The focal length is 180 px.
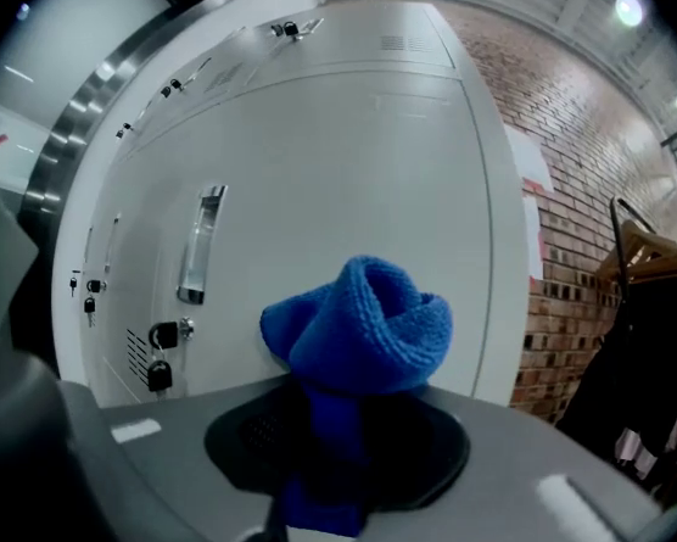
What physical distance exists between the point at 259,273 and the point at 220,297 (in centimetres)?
4.0

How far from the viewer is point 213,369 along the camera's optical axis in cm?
12.0

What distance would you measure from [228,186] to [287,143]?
0.064 meters

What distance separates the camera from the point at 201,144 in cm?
16.6

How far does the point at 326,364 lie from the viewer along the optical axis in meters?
0.066

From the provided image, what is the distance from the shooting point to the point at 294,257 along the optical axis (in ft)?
0.388

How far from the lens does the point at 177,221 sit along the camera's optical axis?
15.2cm

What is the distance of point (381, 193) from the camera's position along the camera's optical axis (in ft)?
0.372

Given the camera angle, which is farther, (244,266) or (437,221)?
(244,266)

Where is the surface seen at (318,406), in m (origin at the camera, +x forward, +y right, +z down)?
(0.077, -0.010, 0.066)

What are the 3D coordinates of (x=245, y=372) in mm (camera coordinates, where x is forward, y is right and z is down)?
(114, -67, 72)

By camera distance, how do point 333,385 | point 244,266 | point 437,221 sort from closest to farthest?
point 333,385 → point 437,221 → point 244,266

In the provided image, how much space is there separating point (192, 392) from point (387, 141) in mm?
266

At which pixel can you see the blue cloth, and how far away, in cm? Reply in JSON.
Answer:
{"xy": [358, 329], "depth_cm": 5.6}

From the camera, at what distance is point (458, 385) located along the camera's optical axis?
85mm

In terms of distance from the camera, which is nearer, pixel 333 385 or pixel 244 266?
pixel 333 385

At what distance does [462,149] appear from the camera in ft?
0.352

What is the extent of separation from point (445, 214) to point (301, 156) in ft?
0.370
